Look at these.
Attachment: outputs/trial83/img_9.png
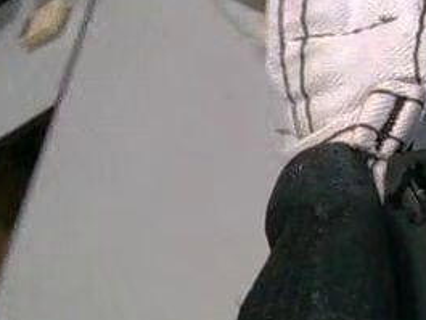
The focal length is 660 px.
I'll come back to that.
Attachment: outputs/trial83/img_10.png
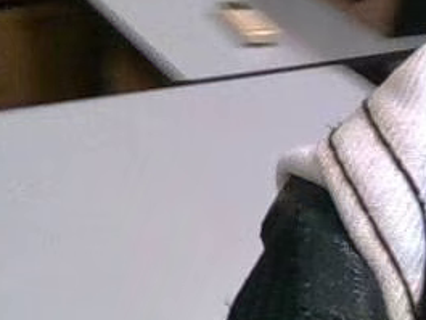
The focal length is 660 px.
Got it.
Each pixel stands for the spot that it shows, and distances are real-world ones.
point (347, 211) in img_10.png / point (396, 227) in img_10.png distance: 5 millimetres.
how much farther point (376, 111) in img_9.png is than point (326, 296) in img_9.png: 35 millimetres.
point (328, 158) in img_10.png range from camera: 76 millimetres.
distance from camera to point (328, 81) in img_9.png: 109 millimetres.
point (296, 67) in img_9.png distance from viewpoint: 114 millimetres.
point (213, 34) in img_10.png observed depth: 866 millimetres.
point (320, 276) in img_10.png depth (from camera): 63 millimetres.
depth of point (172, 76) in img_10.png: 783 millimetres.
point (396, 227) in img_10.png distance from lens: 67 millimetres.
